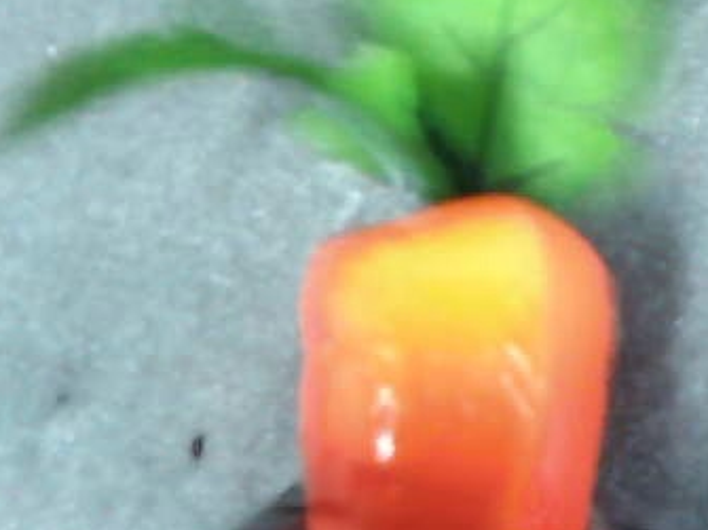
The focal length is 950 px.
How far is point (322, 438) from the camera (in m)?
0.103
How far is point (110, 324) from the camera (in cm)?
15.3
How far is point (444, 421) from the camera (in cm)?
9.7
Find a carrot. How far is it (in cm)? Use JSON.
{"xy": [459, 322], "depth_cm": 9.8}
